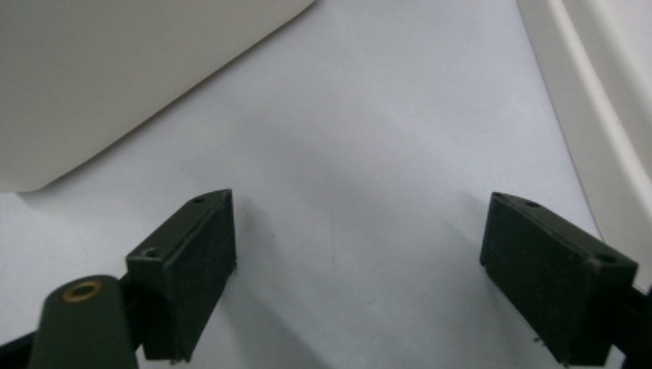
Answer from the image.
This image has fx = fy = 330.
Any idea how far the spot at x=463, y=214 is from the spot at x=220, y=114 in mm? Use a full sentence.
Answer: distance from the spot at x=463, y=214 to the spot at x=220, y=114 is roughly 99 mm
Please compute the straight-line distance between the spot at x=537, y=348 and the spot at x=538, y=306. [mm] Use a full sentence.
Answer: In the real scene, the spot at x=537, y=348 and the spot at x=538, y=306 are separated by 33 mm, point to point.
Depth reading at the spot at x=538, y=306 in mm? Use a full sentence.
Answer: The estimated depth of the spot at x=538, y=306 from the camera is 72 mm.
Am I right that the spot at x=611, y=202 is closer to the camera than the spot at x=603, y=302, or not?
Answer: no
